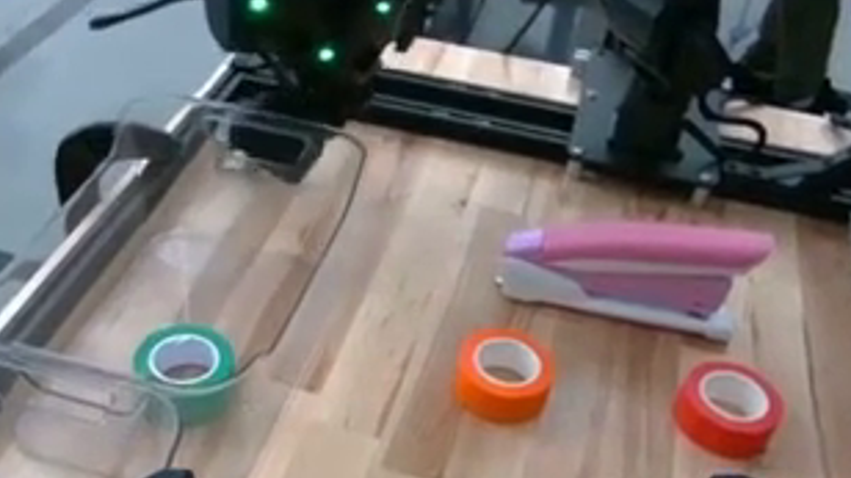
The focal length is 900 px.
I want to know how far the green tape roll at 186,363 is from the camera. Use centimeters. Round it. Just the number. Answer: 57
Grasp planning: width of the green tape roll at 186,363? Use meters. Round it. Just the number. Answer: 0.06
